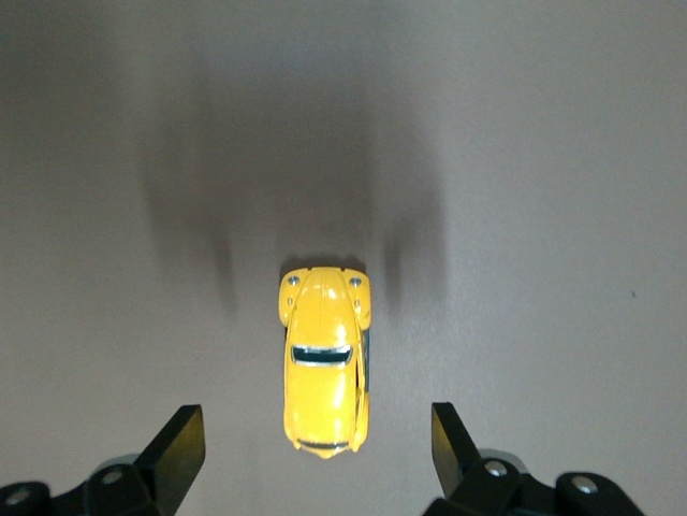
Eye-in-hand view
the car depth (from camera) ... 19.0 cm
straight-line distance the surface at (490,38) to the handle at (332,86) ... Not visible
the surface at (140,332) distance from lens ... 23.0 cm
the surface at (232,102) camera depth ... 20.6 cm
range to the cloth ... Cloth not visible
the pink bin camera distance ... Not visible
